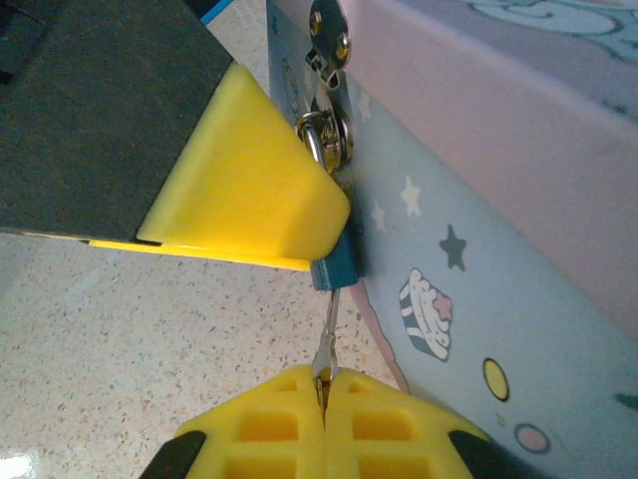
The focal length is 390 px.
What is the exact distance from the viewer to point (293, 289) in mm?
230

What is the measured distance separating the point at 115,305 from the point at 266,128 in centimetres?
28.4

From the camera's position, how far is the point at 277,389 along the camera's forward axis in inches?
3.11

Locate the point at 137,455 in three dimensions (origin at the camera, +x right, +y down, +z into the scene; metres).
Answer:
(-0.103, 0.119, 0.216)

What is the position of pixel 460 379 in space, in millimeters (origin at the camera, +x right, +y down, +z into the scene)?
(24, 23, 66)

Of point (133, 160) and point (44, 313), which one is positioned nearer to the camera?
point (133, 160)

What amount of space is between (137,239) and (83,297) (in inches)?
12.58

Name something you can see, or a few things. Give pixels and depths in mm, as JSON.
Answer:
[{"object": "thin silvery metal key", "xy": [325, 344], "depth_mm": 93}, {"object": "pastel-printed tin box", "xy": [478, 249], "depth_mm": 56}, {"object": "small dark padlock", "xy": [334, 270], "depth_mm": 88}]

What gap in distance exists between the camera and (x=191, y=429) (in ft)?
0.21

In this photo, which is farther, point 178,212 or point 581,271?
point 178,212

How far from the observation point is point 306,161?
76mm

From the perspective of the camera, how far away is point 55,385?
0.922 feet

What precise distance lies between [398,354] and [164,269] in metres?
0.25

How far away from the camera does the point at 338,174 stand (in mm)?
94

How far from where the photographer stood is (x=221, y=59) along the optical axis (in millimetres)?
63

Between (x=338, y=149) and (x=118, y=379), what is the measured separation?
0.24m

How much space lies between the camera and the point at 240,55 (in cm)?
45.2

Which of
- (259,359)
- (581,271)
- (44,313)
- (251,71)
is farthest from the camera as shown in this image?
(251,71)
